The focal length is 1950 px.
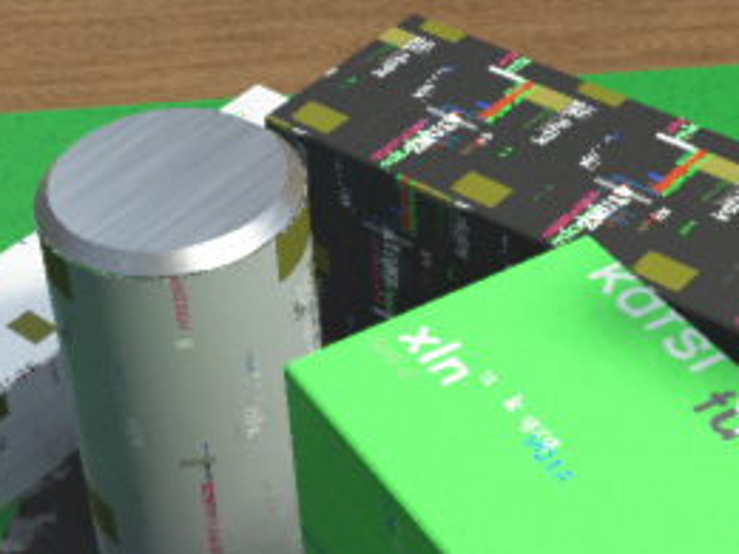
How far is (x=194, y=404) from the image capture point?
18.53 inches

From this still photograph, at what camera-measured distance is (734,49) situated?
1.86 m

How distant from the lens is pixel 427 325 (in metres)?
0.37

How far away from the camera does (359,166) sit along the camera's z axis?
1.794 ft

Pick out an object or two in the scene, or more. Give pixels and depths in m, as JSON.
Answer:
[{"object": "can", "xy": [183, 348], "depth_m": 0.459}]

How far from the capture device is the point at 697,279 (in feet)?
1.63

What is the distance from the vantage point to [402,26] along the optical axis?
0.60 meters

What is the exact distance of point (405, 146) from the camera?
1.798ft
